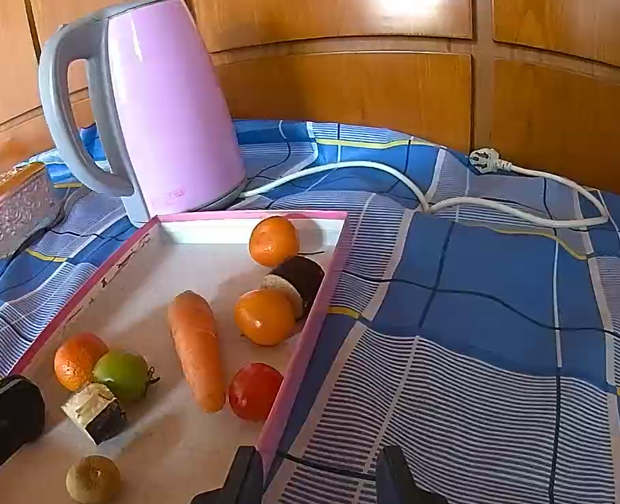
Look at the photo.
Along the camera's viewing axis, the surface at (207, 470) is 18.1 cm out.
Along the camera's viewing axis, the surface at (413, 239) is 33.2 cm out.
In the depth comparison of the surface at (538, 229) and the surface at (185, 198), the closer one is the surface at (538, 229).
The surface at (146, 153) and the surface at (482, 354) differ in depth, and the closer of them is the surface at (482, 354).
